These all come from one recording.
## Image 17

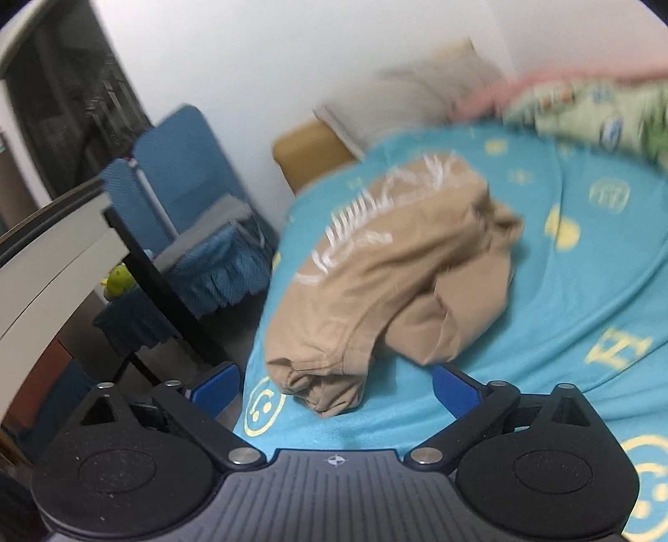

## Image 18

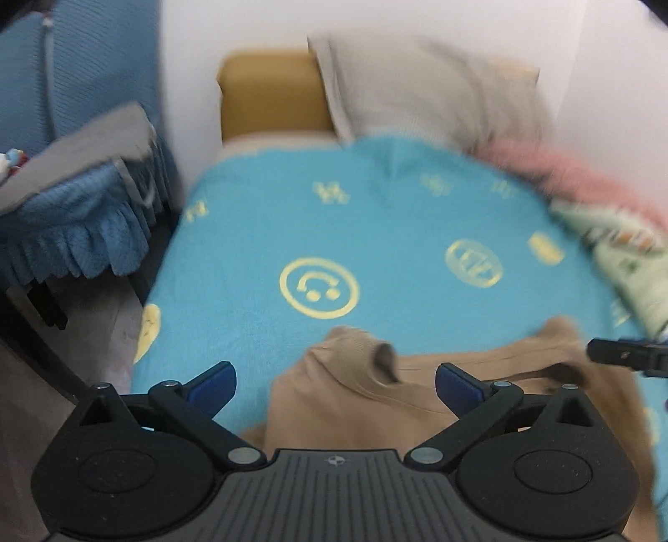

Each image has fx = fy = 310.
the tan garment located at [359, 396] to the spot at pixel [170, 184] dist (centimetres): 89.2
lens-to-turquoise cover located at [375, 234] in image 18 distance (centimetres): 35.0
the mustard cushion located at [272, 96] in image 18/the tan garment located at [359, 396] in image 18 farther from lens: mustard cushion
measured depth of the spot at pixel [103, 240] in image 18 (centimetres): 45.8
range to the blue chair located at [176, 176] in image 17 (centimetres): 110.3
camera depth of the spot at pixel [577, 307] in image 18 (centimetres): 31.9
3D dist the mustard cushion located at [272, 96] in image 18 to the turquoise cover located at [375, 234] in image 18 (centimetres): 43.9
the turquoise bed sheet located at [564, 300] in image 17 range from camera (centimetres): 23.1
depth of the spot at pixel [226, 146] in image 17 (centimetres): 111.1
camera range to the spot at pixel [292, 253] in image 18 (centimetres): 31.1
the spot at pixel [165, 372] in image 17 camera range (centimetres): 121.7
